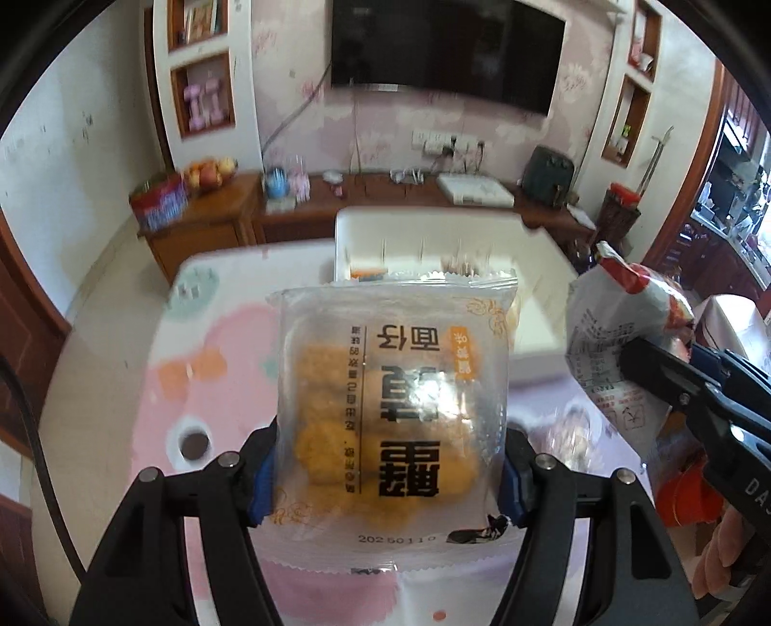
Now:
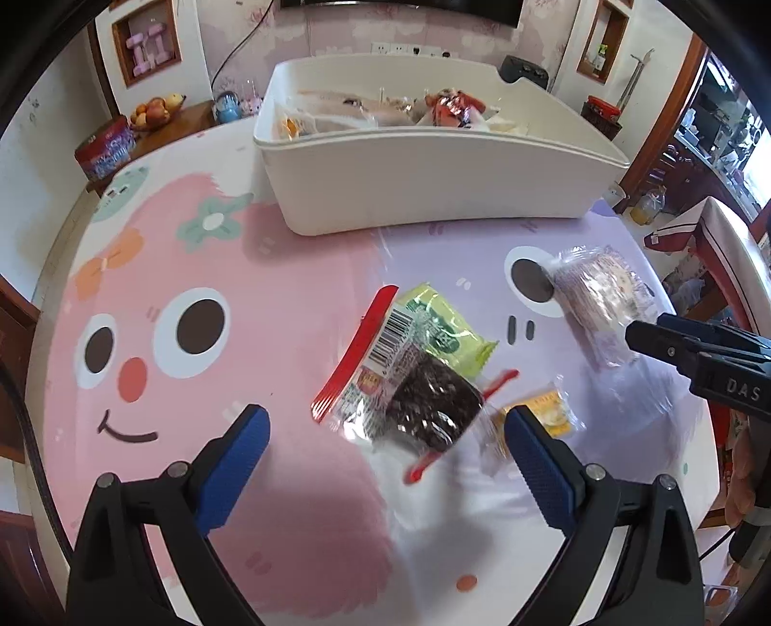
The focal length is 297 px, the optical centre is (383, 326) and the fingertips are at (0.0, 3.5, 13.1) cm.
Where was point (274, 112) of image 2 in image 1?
[339, 291]
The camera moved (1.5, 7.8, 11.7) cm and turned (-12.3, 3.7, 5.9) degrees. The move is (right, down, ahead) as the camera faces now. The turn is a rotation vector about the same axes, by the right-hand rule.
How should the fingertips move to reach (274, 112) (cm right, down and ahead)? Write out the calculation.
Same point in image 1: (339, 291)
Lens distortion: too large to triangulate
Estimated depth ≈ 17.9 cm
Right of the camera ≈ -8.7 cm
Down from the camera ≈ -17.0 cm
From the fingertips = (right, down, depth) - fingertips = (-8.7, -17.0, 17.9) - (0.0, 3.5, 13.1) = (-8.7, -20.5, 4.8) cm
Between the fingers? no
